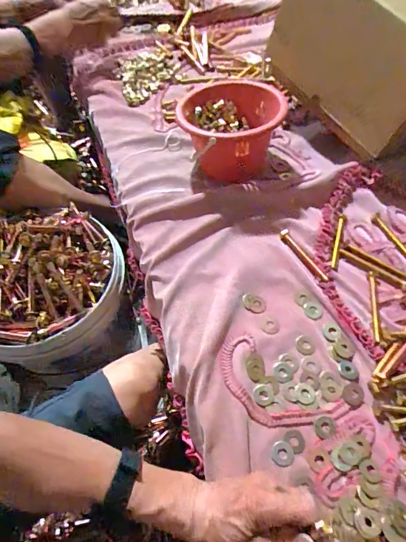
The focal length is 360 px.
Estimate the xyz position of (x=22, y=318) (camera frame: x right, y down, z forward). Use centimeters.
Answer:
(-30.3, 8.1, 61.3)

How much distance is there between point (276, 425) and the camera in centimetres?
43.6

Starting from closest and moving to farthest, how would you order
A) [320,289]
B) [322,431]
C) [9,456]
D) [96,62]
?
[9,456], [322,431], [320,289], [96,62]

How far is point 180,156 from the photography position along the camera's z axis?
27.00 inches

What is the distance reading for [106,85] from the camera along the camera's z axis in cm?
82.0

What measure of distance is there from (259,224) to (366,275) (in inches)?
7.09

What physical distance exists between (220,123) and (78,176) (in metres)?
0.502

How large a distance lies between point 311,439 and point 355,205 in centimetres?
38.2

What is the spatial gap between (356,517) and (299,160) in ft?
1.762

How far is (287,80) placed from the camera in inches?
31.73

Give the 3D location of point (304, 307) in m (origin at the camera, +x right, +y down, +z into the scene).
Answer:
(0.143, 0.051, 0.516)

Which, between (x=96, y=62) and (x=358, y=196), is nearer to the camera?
(x=358, y=196)

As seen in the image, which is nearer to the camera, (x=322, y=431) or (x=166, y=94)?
(x=322, y=431)

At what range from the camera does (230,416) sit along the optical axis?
435 millimetres

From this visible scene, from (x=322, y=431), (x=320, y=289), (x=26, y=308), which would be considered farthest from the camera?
(x=26, y=308)

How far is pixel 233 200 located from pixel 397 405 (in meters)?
0.368

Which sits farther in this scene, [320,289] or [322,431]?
[320,289]

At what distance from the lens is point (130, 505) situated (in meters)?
0.344

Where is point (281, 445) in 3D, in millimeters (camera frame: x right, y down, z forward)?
(92, 204, 425)

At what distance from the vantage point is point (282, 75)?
80.3 centimetres

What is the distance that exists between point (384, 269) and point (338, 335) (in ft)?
0.448

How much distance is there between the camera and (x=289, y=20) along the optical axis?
724 mm

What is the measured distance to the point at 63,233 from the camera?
0.688 m
